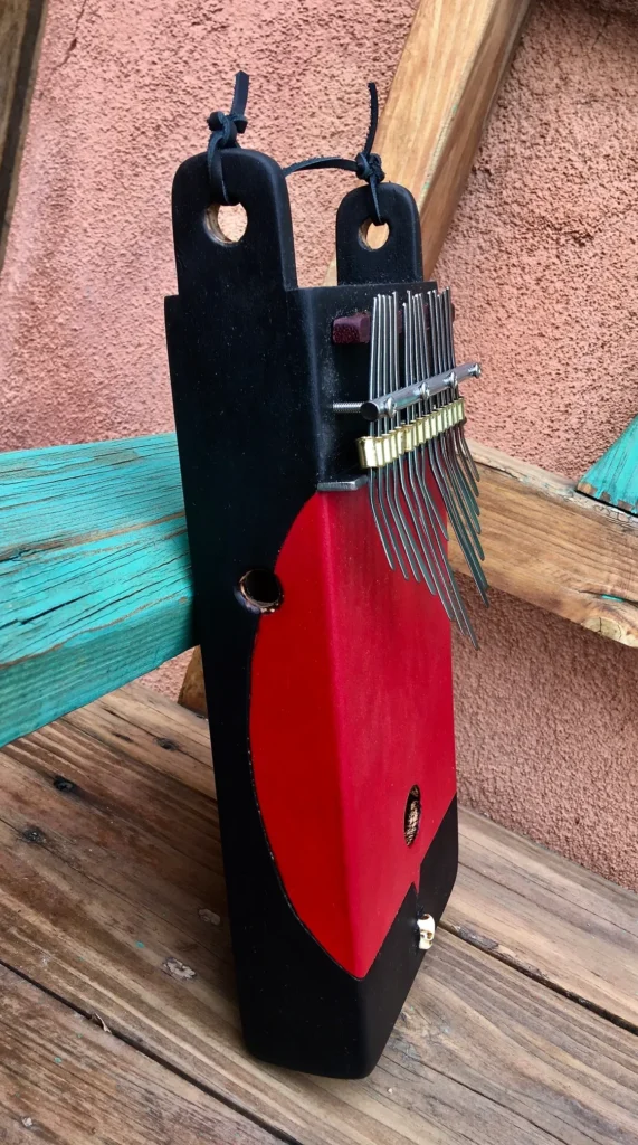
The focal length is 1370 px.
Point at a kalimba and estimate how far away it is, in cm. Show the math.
Pixel: (324, 598)
Endpoints: (268, 158), (344, 1071)
Span in the image = √((344 - 268)² + (1071 - 158)²) = 916 px
True span ≈ 25.0 cm
Depth = focal length × true span / span in the image = 1370 × 25.0 / 916 = 37.4 cm
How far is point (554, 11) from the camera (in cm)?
51.6
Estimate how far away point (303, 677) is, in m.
0.365
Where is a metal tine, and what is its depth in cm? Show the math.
Pixel: (421, 471)
Endpoints: (407, 295), (476, 646)
Span in the image = √((476 - 407)² + (646 - 295)²) = 358 px
True span ≈ 10.0 cm
Depth = focal length × true span / span in the image = 1370 × 10.0 / 358 = 38.3 cm
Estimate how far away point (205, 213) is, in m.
0.343
